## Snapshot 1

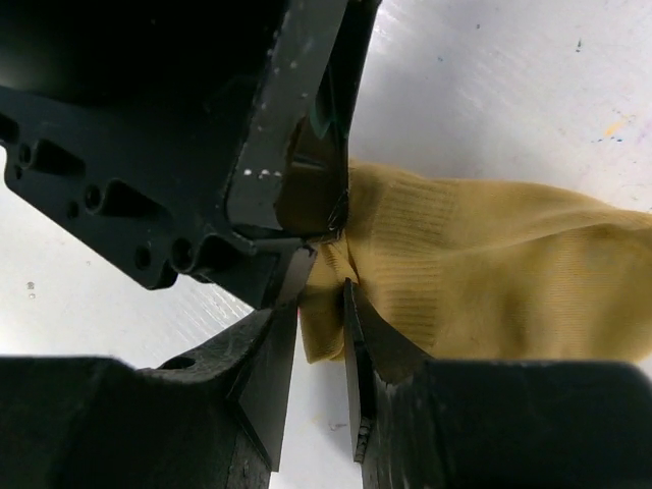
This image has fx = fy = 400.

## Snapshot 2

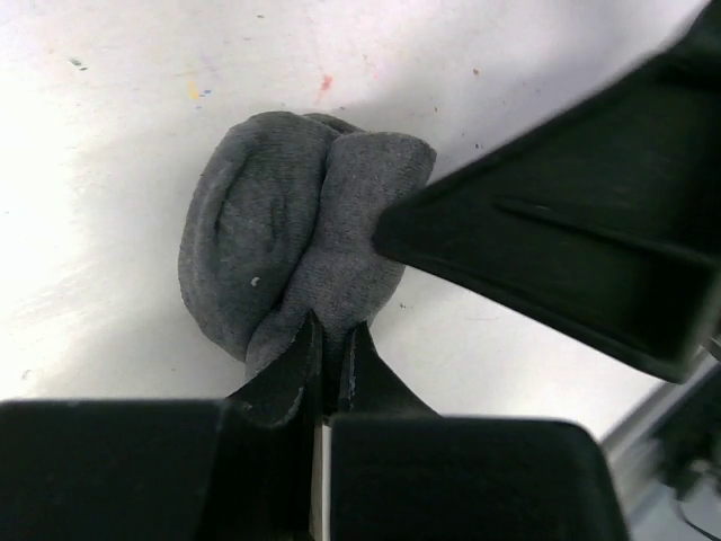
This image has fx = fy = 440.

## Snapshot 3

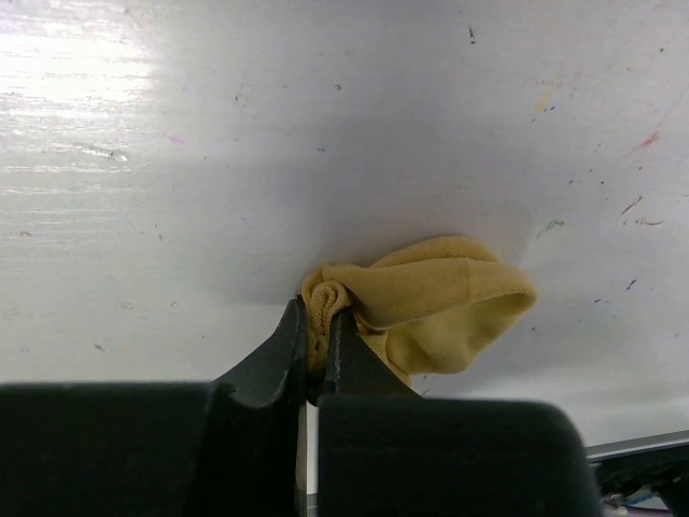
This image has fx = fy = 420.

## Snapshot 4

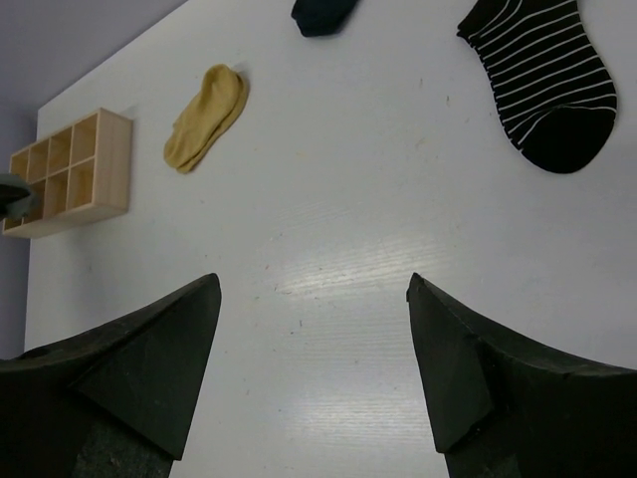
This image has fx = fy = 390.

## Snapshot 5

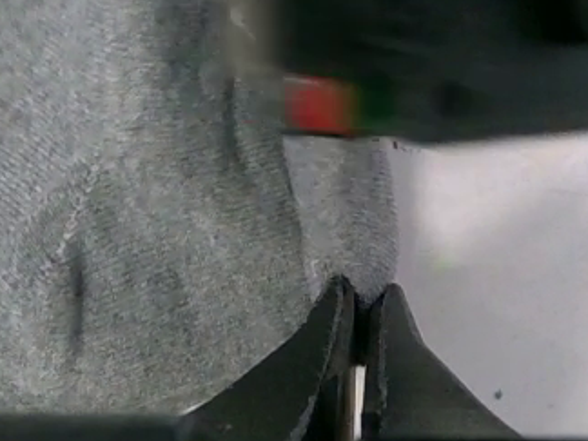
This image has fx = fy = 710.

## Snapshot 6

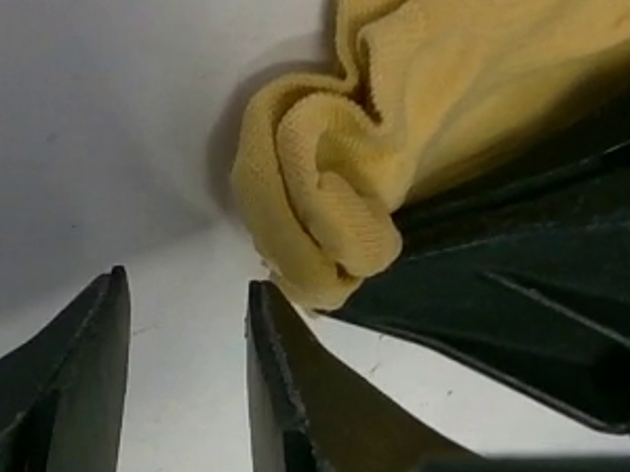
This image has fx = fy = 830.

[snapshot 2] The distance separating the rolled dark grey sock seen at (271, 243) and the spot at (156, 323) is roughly 5.1 centimetres.
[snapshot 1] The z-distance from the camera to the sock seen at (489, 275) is 13.4 centimetres.
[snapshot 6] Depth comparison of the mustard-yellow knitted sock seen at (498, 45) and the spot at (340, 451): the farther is the mustard-yellow knitted sock seen at (498, 45).
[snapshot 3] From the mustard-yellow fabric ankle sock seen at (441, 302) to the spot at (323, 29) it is 8.3 centimetres.
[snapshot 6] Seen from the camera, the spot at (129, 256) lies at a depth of 16.1 centimetres.
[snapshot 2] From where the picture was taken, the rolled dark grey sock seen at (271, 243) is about 13.2 centimetres away.
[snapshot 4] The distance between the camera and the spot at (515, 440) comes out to 6.4 centimetres.
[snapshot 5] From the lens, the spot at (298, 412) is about 8.2 centimetres away.
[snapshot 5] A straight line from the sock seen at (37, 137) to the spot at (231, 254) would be 4.7 centimetres long.
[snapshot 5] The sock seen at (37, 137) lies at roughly 15.7 centimetres from the camera.
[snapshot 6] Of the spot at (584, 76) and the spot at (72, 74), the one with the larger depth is the spot at (584, 76).
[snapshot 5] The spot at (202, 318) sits 15.9 centimetres from the camera.
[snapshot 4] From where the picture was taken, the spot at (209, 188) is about 52.7 centimetres away.
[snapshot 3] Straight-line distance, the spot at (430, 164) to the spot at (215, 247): 7.0 centimetres.
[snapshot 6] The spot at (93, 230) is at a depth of 15.2 centimetres.
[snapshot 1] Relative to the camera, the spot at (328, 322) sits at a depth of 14.8 centimetres.
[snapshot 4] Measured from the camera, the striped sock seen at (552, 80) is 32.2 centimetres away.
